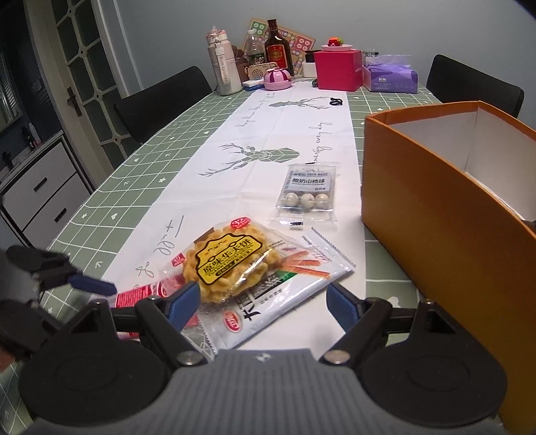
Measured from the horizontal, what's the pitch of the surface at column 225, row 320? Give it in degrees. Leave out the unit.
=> 17
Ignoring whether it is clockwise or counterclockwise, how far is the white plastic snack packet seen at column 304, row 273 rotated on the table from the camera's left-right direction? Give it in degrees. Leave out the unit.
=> 31
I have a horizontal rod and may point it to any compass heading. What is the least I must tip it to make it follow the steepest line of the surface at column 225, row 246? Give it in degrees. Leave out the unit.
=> 11
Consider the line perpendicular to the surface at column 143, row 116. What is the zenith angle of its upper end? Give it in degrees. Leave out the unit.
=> 65
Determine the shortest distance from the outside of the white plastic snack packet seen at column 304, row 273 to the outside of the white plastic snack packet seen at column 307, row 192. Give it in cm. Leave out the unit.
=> 1.9
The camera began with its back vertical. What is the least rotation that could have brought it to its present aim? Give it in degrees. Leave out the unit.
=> 41
